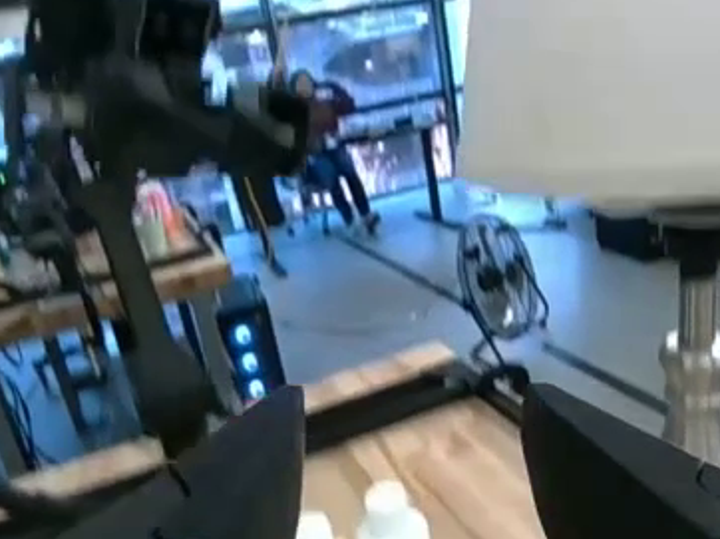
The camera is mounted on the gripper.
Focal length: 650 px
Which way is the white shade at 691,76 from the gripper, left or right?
right
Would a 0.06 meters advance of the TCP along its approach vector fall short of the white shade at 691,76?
yep
